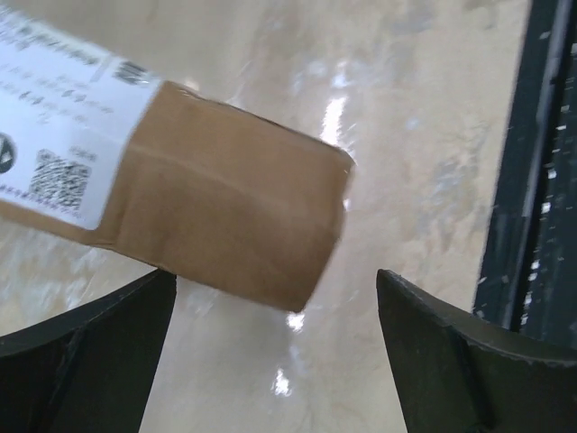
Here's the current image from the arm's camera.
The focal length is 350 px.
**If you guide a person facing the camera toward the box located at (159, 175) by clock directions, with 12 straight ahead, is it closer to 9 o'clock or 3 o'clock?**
3 o'clock

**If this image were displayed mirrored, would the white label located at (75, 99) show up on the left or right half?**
right

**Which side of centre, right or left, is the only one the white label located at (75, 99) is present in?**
left

